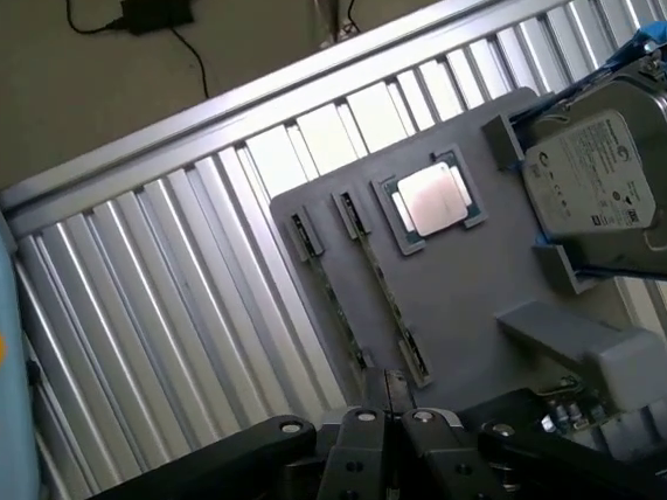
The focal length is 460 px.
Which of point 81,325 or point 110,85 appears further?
point 110,85

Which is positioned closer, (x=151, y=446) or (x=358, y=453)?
(x=358, y=453)

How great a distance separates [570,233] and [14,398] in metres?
0.371

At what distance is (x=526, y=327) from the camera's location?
0.928ft

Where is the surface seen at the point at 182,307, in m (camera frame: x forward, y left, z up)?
(0.336, 0.109, -0.042)

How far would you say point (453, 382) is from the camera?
0.327m

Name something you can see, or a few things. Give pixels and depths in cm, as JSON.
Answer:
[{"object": "hard drive", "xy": [604, 182], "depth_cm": 23.3}, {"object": "processor", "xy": [431, 200], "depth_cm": 31.1}, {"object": "tray", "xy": [464, 280], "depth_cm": 32.6}, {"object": "ram", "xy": [380, 285], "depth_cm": 32.7}]

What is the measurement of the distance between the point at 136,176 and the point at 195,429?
0.618ft

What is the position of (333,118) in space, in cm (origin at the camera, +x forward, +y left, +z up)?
(33.2, 0.0, 9.5)

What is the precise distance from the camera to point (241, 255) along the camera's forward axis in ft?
1.099

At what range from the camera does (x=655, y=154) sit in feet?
0.631

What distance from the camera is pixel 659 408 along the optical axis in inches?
13.22

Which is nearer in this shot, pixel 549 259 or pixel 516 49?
pixel 549 259

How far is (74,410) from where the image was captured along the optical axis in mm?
339

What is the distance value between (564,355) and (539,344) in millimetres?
32

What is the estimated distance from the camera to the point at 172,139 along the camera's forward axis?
336 millimetres

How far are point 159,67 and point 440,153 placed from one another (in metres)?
1.067

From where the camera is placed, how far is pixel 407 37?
1.086ft
